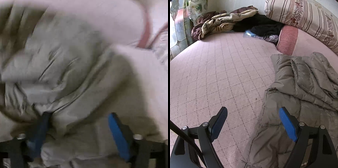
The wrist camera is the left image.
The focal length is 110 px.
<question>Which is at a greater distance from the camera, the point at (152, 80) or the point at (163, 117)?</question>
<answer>point at (152, 80)</answer>
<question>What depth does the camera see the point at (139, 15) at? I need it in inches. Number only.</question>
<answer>16.9</answer>
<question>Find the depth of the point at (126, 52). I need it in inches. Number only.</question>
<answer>17.3</answer>
